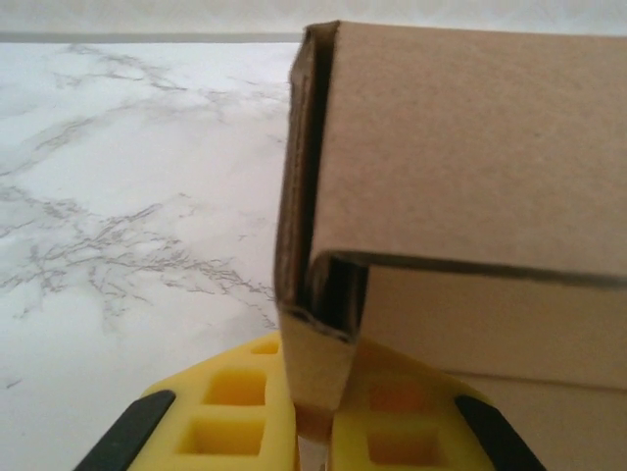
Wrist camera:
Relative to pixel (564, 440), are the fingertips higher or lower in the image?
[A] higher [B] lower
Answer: A
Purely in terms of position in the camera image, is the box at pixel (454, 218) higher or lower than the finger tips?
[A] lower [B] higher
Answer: B
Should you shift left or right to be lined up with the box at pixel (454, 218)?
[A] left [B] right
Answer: B
